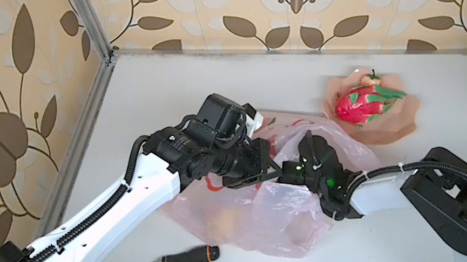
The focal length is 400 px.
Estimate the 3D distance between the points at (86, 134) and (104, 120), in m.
0.059
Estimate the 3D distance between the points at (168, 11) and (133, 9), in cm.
10.9
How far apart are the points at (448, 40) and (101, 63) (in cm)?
109.0
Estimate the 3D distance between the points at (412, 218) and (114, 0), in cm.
95.7
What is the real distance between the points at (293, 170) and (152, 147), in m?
0.343
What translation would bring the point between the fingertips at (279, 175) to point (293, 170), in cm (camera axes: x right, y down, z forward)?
2.9, 0.0, 5.1
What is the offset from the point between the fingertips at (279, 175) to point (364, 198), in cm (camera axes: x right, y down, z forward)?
14.3, 2.4, -7.7
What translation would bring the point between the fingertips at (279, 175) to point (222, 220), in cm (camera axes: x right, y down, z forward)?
-11.7, 10.6, 6.1
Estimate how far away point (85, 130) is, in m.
1.093
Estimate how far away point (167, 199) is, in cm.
52.5
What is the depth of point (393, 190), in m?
0.589
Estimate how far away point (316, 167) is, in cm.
71.9
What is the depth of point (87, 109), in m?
1.160
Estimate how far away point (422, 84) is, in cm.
113.6
